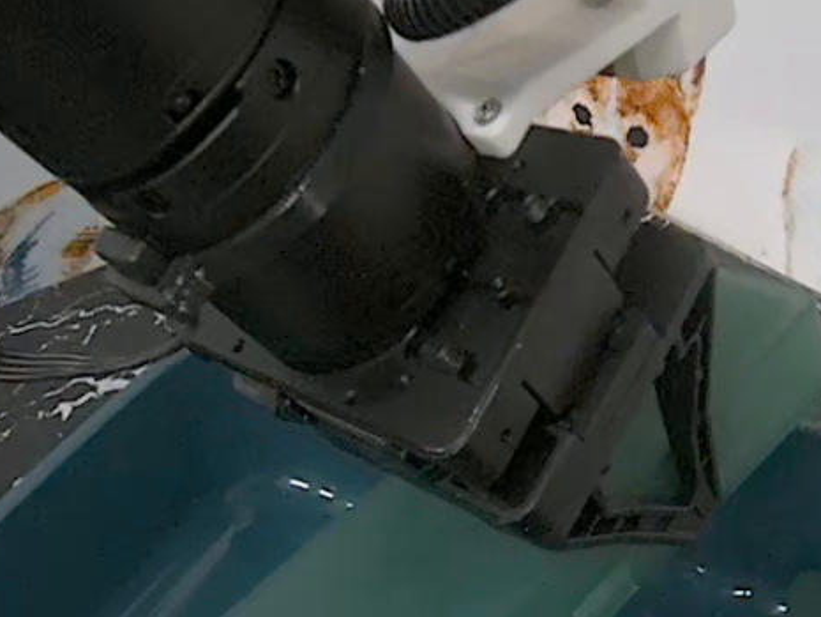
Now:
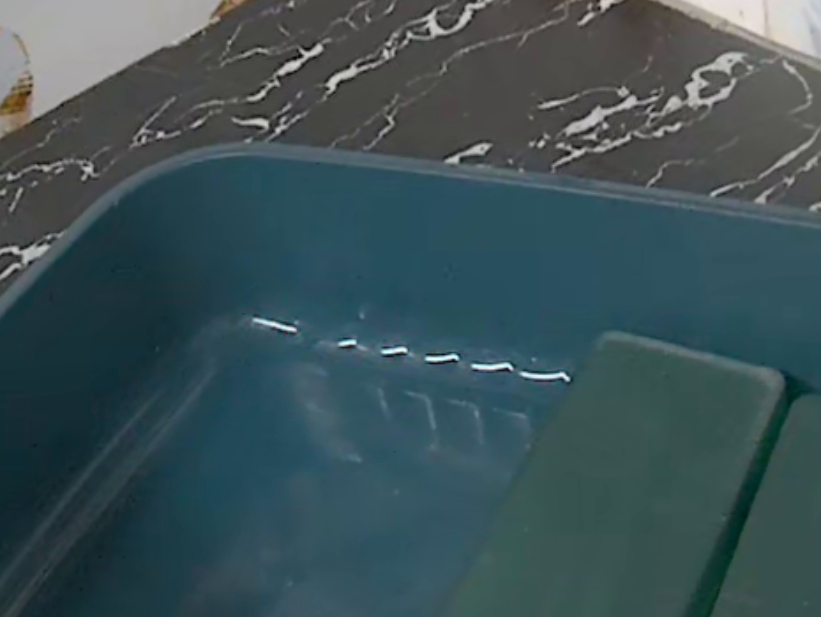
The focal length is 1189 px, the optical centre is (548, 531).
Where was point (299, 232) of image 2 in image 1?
hidden
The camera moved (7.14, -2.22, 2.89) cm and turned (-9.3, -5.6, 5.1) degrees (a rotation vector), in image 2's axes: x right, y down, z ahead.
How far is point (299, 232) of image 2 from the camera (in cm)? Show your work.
Match in image 1: hidden, so can't triangulate
Estimated depth: about 43.7 cm
